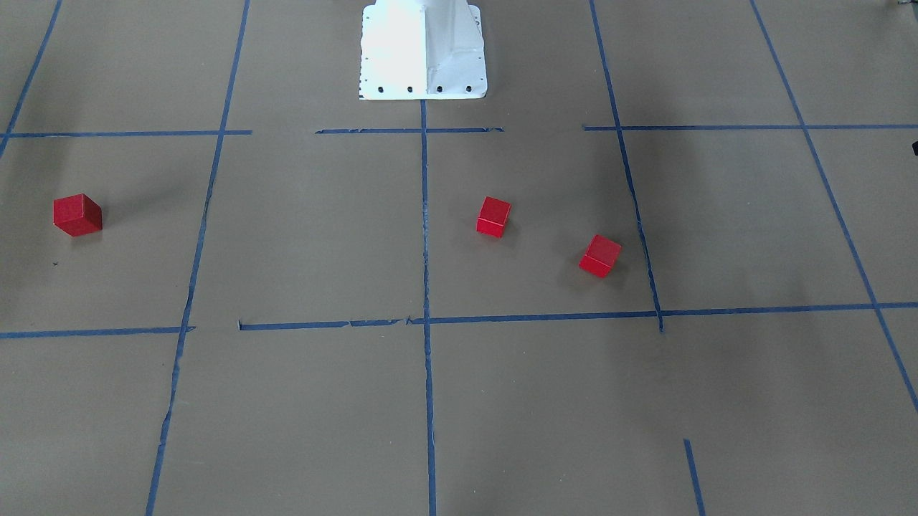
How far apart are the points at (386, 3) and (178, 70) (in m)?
0.456
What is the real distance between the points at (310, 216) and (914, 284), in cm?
110.2
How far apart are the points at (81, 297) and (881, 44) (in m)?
1.736
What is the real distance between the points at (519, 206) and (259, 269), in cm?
47.8
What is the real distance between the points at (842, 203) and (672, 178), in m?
0.334
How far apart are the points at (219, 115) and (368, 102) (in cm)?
29.4
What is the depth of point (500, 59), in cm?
107.5
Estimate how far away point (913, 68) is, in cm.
112.7
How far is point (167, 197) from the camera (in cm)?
91.0
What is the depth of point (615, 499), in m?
0.731
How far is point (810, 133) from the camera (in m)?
1.032
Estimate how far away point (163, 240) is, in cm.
87.5
